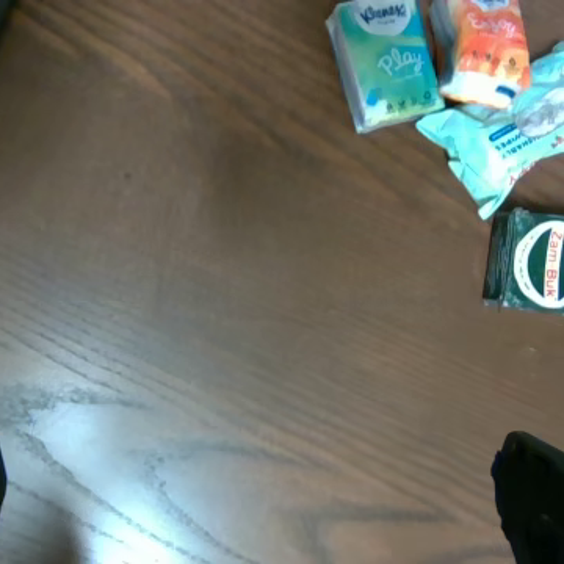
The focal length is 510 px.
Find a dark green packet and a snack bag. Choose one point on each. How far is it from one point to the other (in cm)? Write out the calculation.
Dark green packet: at (542, 245), depth ≈ 32.2 cm
Snack bag: at (480, 32), depth ≈ 28.8 cm
Gap in the image plane ≈ 13.1 cm
Depth gap = 32.2 − 28.8 = 3.4 cm
Distance = √(gap in the image plane² + depth gap²) = √(13.1² + 3.4²) = 13.5 cm
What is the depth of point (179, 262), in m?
0.32
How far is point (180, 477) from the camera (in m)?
0.32
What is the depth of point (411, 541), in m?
0.34
